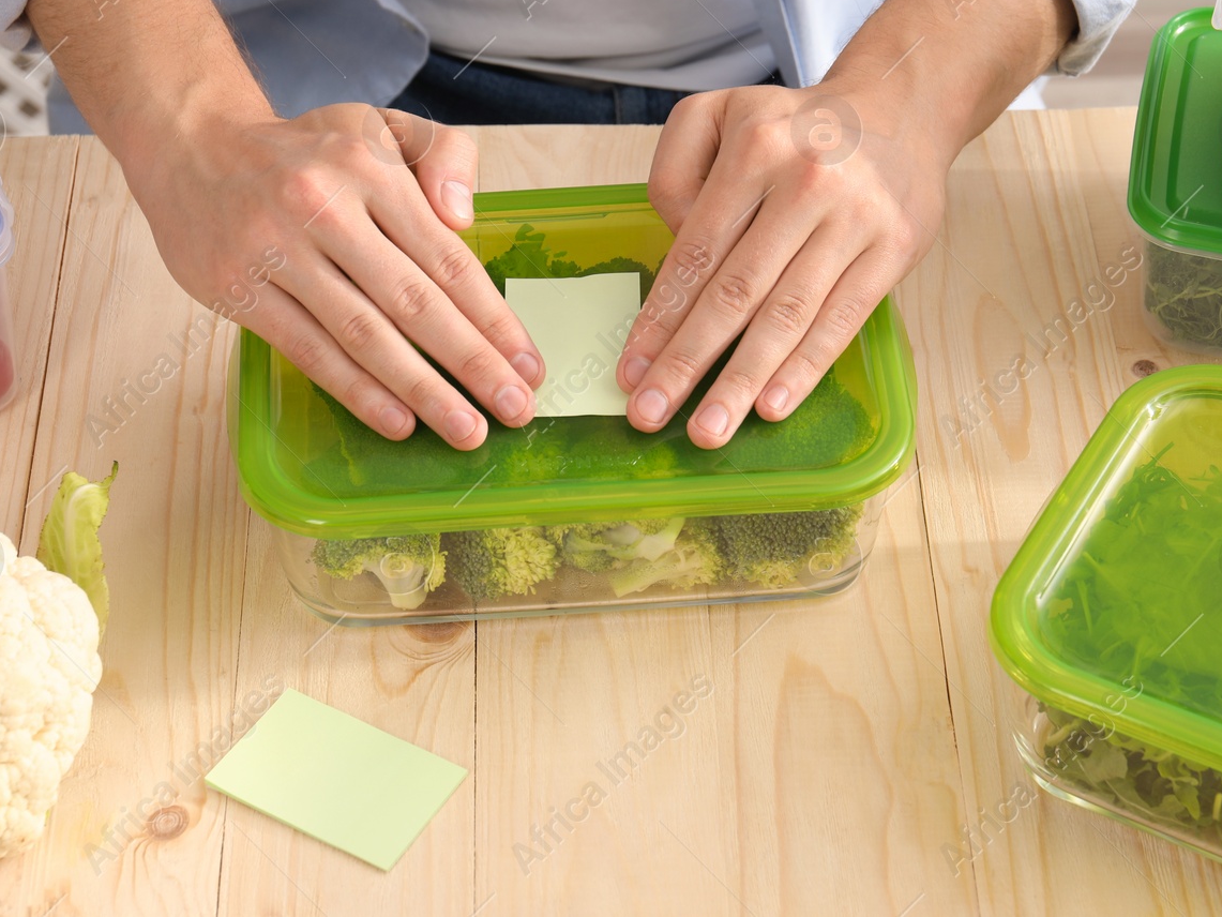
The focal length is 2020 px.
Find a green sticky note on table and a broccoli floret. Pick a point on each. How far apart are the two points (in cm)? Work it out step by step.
Green sticky note on table: at (335, 779), depth ~ 64.7 cm
Broccoli floret: at (784, 544), depth ~ 66.4 cm
Gap in the image plane ~ 16.3 cm
Depth gap = 66.4 - 64.7 = 1.7 cm
Straight-line distance = sqrt(gap in the image plane**2 + depth gap**2) = sqrt(16.3**2 + 1.7**2) = 16.4 cm
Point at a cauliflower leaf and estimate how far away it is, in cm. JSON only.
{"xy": [78, 537], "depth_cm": 67.1}
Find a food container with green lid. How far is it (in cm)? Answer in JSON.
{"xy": [572, 468], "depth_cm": 65.5}
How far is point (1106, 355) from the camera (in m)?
0.761
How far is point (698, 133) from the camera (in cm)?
72.6
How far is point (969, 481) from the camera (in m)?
0.722
